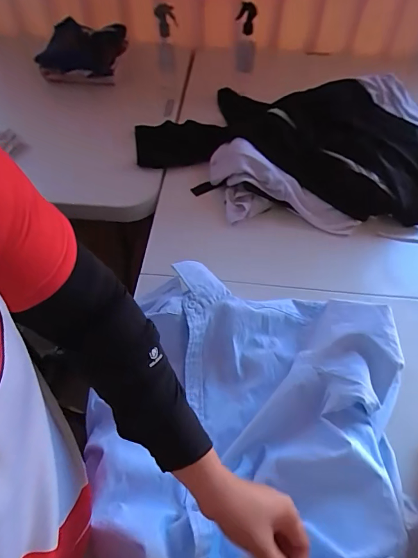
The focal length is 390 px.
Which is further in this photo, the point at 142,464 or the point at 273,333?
the point at 273,333

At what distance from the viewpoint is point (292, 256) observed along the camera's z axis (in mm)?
806

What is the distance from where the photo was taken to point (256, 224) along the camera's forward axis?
0.814 meters

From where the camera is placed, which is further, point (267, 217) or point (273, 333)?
point (267, 217)

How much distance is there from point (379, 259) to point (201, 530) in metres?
0.593

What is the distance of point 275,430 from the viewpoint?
0.528 m

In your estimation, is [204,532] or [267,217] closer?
[204,532]

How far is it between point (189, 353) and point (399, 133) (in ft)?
2.090

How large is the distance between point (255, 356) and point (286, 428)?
0.386 feet

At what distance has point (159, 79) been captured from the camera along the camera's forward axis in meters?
1.173

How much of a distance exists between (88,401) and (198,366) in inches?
6.52

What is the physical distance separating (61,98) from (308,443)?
1.039m

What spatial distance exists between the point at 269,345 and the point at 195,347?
0.386ft

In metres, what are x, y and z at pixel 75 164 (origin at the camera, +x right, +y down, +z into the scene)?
(-0.329, -0.281, 0.957)

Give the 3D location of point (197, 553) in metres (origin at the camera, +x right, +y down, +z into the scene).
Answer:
(-0.012, 0.301, 0.427)

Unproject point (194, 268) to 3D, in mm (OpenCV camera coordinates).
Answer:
(-23, -17, 610)

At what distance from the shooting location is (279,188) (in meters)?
0.786

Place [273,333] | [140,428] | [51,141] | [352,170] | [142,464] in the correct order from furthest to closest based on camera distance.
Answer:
[51,141]
[352,170]
[273,333]
[142,464]
[140,428]

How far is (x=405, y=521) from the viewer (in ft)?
1.501

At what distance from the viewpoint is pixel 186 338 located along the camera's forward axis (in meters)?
0.587

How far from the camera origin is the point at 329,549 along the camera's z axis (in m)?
0.439

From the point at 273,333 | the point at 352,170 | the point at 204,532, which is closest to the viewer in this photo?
the point at 204,532

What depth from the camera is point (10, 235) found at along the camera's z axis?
0.850 ft
